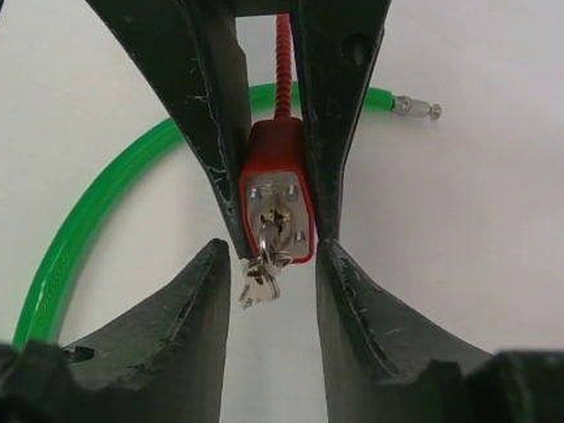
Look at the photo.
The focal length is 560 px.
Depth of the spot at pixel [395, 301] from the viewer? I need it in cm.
10.1 cm

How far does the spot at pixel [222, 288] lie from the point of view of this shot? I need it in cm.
13.6 cm

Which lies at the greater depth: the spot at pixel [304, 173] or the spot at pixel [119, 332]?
the spot at pixel [304, 173]

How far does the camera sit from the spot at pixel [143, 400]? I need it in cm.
6.2 cm

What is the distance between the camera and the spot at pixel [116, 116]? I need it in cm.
25.3 cm

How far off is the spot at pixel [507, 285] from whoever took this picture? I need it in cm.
30.5 cm

